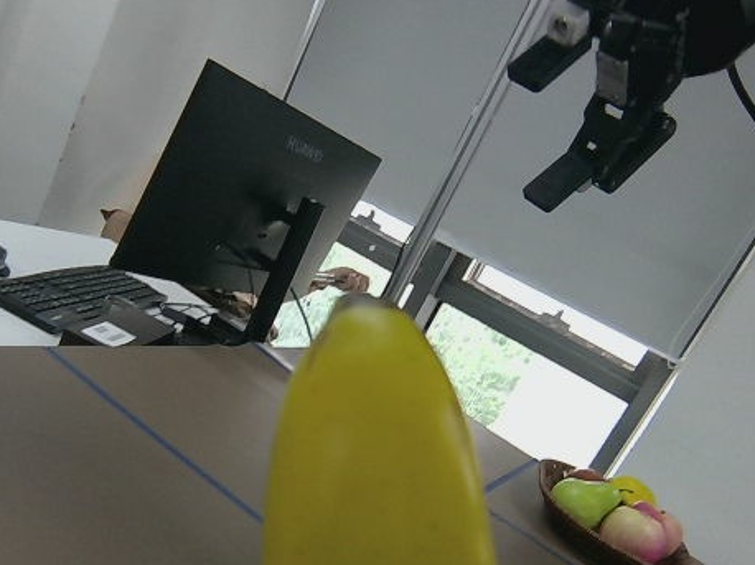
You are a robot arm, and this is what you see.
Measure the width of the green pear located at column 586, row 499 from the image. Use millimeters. About 69 millimeters.
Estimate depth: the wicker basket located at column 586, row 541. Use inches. About 38.1 inches.
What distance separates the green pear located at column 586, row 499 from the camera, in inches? About 39.9 inches.
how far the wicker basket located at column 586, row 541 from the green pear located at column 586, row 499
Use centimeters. About 6.6 centimeters.
